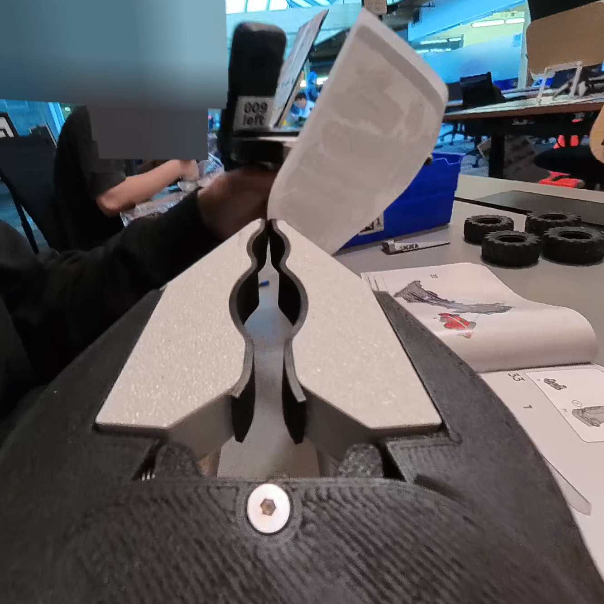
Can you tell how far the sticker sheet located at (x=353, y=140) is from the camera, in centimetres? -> It's roughly 13.8 centimetres from the lens.
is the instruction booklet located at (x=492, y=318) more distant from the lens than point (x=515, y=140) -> No
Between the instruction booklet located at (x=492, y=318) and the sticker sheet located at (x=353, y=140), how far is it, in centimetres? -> They're about 20.4 centimetres apart.
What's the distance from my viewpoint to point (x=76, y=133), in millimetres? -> I'd estimate 918 millimetres.
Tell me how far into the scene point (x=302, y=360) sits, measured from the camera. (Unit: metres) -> Estimated at 0.078 metres.
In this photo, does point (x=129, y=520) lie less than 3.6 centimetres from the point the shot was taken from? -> No
